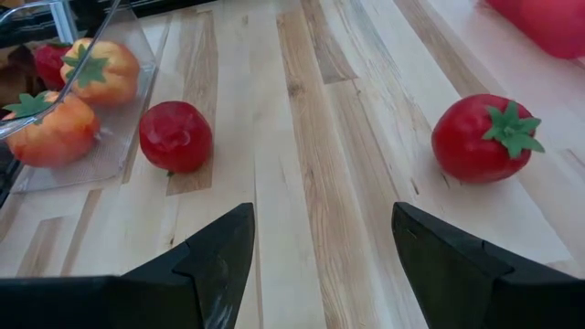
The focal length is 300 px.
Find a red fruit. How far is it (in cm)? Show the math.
Location: (484, 143)
Edges: (481, 95), (492, 181)
Apparent span = √((492 − 481)² + (181 − 95)²) = 87 px
Real span ≈ 6.5 cm
Depth = focal length × real span ÷ apparent span = 300 × 6.5 ÷ 87 = 22.4 cm
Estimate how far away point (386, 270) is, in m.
0.22
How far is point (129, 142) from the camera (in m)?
0.35
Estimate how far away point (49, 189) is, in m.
0.33
